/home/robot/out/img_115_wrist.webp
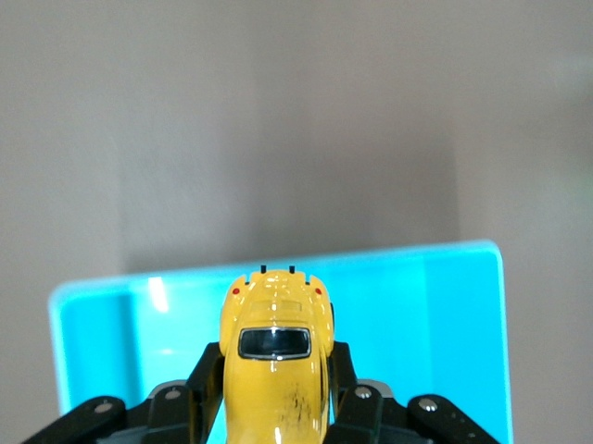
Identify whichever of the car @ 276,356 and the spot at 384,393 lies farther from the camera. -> The spot at 384,393
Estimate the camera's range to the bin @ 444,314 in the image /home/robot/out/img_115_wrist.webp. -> Roughly 0.352m
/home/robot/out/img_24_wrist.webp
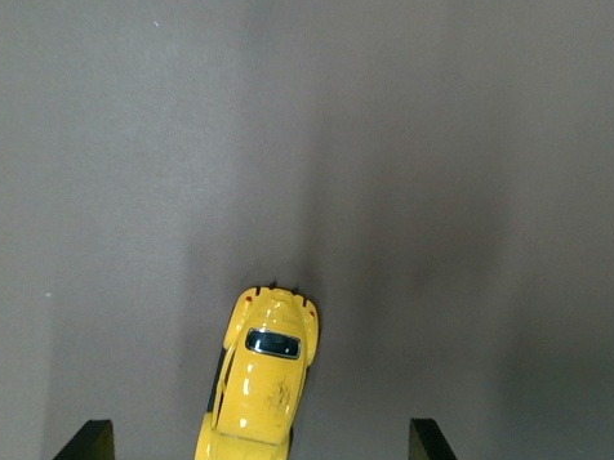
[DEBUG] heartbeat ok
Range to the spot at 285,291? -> Roughly 0.251m
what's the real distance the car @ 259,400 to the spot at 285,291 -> Roughly 0.053m
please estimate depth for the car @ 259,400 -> Roughly 0.231m
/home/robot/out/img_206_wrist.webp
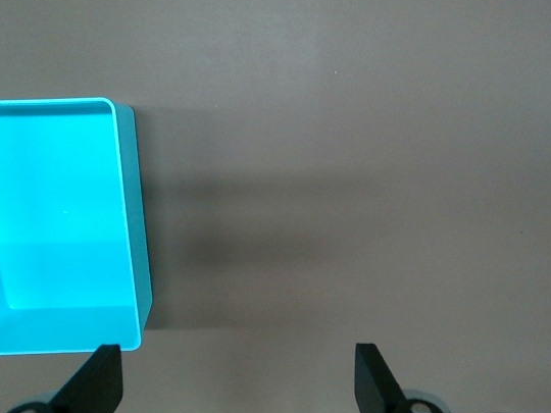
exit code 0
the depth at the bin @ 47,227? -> Roughly 0.557m
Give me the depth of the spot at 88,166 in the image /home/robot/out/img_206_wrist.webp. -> Roughly 0.537m
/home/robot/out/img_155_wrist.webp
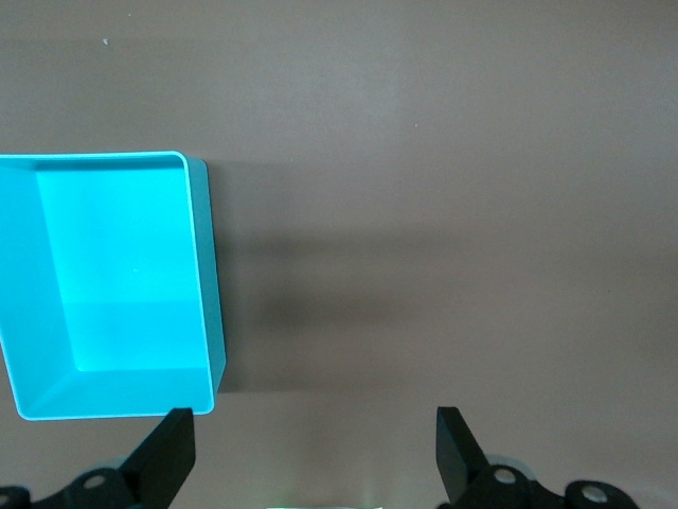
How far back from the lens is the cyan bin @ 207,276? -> Roughly 0.503m
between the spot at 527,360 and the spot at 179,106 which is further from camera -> The spot at 527,360
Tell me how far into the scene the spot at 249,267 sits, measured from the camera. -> Roughly 0.568m
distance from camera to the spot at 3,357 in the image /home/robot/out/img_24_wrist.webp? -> Roughly 0.247m
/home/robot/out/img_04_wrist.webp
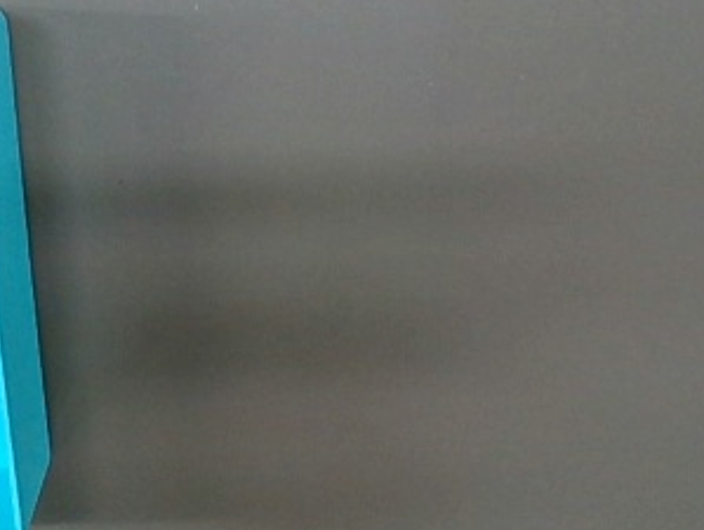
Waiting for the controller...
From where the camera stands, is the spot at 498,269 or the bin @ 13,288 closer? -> The bin @ 13,288
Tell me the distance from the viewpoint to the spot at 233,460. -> Roughly 0.612m
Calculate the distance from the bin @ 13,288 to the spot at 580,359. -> Roughly 0.358m
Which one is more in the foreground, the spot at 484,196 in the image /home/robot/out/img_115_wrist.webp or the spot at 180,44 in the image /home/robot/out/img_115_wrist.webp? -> The spot at 180,44 in the image /home/robot/out/img_115_wrist.webp
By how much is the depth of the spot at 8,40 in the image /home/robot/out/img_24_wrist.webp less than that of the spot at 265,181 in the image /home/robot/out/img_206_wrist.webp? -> 0.331m
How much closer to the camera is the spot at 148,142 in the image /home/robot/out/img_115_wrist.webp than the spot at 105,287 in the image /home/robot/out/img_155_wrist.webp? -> 0.250m
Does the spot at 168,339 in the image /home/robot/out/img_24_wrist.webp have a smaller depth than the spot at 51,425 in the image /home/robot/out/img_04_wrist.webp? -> Yes
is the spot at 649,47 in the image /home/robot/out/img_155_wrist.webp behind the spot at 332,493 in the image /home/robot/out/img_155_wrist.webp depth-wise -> No
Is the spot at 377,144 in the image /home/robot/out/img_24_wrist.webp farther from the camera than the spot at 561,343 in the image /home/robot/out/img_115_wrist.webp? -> No
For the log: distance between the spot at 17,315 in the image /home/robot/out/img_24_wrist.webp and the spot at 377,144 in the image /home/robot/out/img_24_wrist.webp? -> Roughly 0.200m
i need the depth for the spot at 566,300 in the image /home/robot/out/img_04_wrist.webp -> Roughly 0.594m
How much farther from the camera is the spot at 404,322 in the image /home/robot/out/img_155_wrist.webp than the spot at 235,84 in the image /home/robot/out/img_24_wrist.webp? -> 0.355m
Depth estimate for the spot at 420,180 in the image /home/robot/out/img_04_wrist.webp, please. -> Roughly 0.564m
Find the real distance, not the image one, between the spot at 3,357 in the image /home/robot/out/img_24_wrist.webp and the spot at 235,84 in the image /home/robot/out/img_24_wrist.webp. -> Roughly 0.181m
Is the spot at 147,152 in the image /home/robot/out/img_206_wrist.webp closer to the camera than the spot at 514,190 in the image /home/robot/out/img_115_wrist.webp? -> No
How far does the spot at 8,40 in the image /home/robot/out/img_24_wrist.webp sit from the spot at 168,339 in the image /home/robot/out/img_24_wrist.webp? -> Roughly 0.162m
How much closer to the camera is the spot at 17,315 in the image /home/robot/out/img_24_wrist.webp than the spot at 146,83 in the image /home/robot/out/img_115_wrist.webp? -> 0.069m
